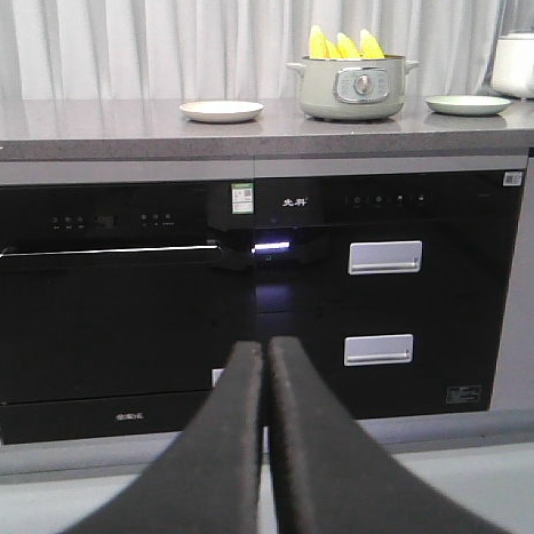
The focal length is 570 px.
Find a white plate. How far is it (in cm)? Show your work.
Location: (237, 113)
Edges: (182, 111), (260, 111)
Size in pixels = 260 - 182 = 78 px
True size ≈ 17.4 cm
Distance from the camera = focal length · true size / size in pixels = 570 · 17.4 / 78 = 127.2 cm
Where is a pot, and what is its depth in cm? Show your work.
Location: (339, 88)
Edges: (300, 88), (404, 87)
Size in pixels = √((404 - 300)² + (88 - 87)²) = 104 px
True size ≈ 23.1 cm
Distance from the camera = focal length · true size / size in pixels = 570 · 23.1 / 104 = 126.6 cm
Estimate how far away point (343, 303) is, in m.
1.292
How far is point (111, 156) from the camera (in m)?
1.113
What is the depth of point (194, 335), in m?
1.272
